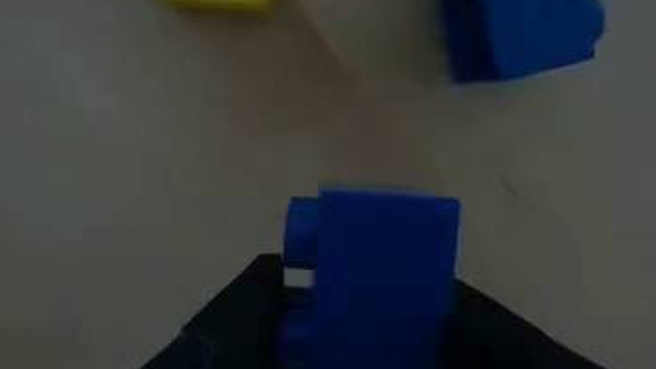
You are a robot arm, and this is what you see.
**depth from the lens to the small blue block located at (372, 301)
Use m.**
Around 0.082 m.

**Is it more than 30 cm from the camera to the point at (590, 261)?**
Nope.

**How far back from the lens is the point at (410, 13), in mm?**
Around 144 mm.

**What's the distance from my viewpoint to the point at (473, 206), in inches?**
Around 6.0 in.

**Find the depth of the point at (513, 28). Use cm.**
Around 11.4 cm.

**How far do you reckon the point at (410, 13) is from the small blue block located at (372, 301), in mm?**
Around 85 mm.

